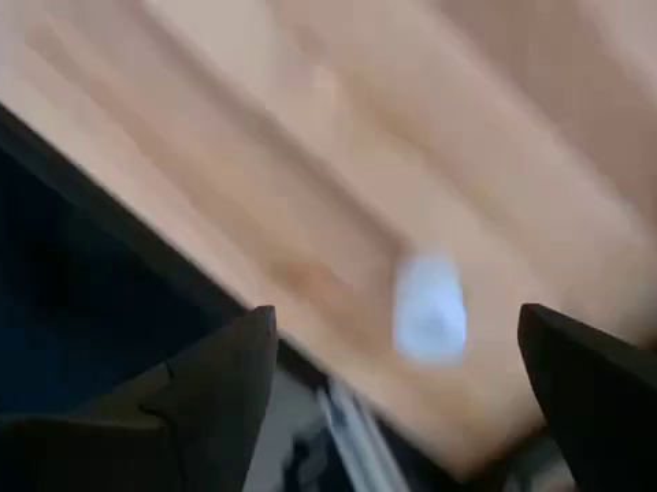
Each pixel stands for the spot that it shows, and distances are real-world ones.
1. If I drew a straight line from the spot at pixel 219,168 to the spot at pixel 424,23, how long would it be?
120 millimetres
2. From this vantage point, how far off is the spot at pixel 626,394?
66 millimetres
3. Camera distance of the spot at pixel 114,298?
271 millimetres
4. Please report the distance between the lens and the spot at pixel 544,350.
90 millimetres
